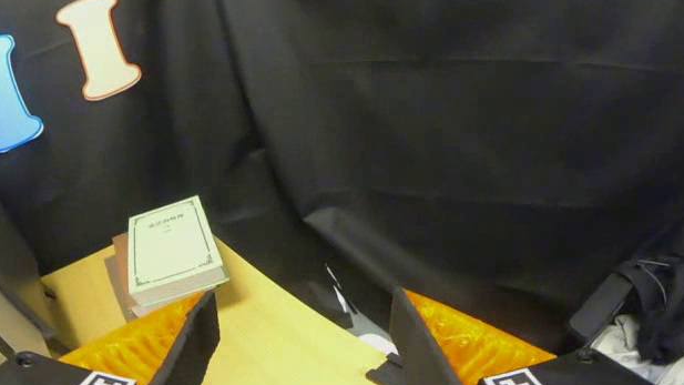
Seen from the camera, point (541,233) lies at a depth of 719 millimeters.
The depth at point (253,311) is 585 millimeters.
The camera is separated from point (339,311) by 1398 millimeters.
